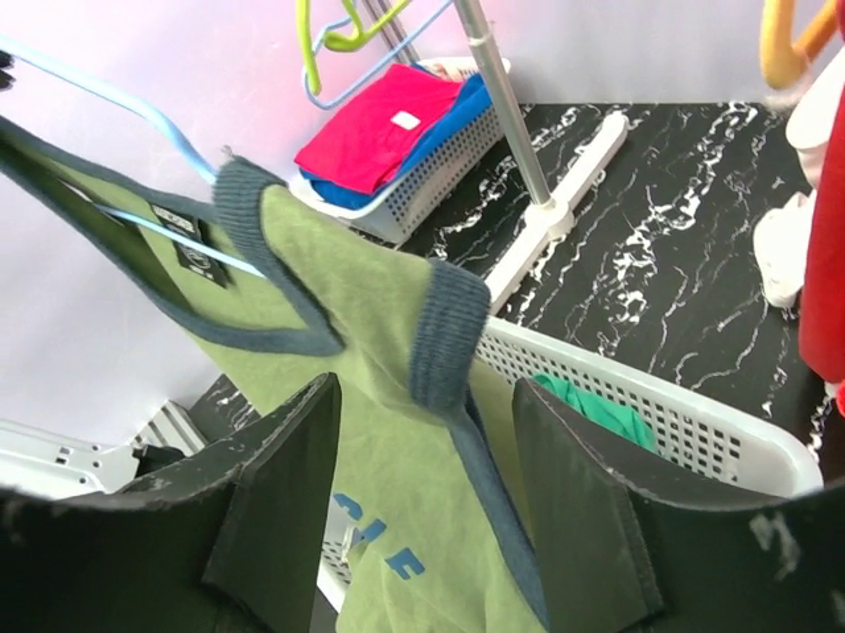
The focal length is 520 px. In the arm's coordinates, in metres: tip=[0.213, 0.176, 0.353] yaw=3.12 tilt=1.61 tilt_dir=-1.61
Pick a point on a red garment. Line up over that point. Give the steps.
Red garment: at (823, 297)
Where the gripper would land: (645, 630)
Gap right in the image ≈ 0.166 m
Gap up in the image ≈ 0.125 m
Image right, in the arm's axes = (cos(yaw), sin(yaw)) = (cos(3.12), sin(3.12)) = (-1.000, 0.022)
Image up, in the arm's axes = (-sin(yaw), cos(yaw)) = (-0.022, -1.000)
Move = gap right × image right + gap up × image up = 0.166 × (-1.000, 0.022) + 0.125 × (-0.022, -1.000) = (-0.169, -0.121) m
Target = tip + move = (0.213, 0.176) + (-0.169, -0.121) = (0.044, 0.055) m
Length of the move = √((-0.169)² + (-0.121)²) = 0.208 m
Lined up to begin with (within 0.02 m)? 0.208 ≥ 0.02, so no
